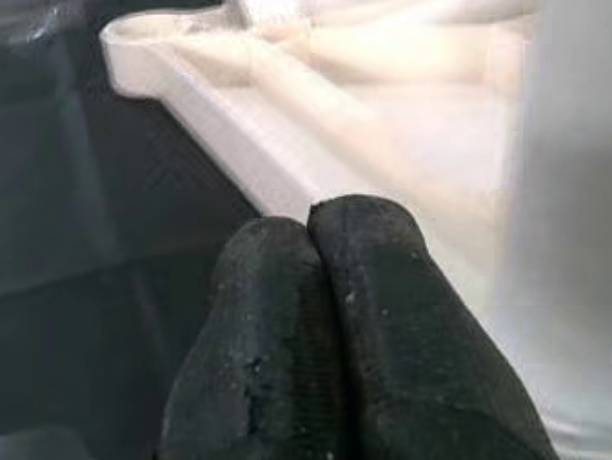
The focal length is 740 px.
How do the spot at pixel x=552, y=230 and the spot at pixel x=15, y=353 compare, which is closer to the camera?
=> the spot at pixel x=552, y=230
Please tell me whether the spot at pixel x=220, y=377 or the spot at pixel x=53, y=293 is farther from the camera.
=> the spot at pixel x=53, y=293
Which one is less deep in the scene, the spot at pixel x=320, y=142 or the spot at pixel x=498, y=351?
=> the spot at pixel x=498, y=351
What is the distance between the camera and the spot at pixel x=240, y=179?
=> 32.4 cm
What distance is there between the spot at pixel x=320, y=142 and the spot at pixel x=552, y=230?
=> 18.6 cm
